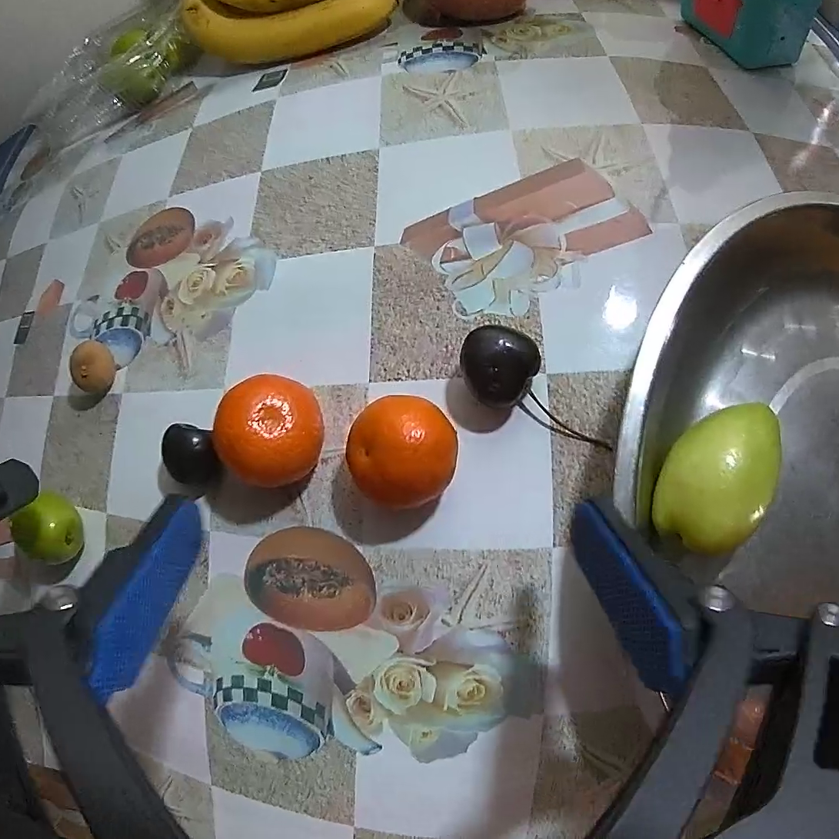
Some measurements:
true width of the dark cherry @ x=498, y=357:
1.0 inches.
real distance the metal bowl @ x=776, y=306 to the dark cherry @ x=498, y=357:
4.8 inches.
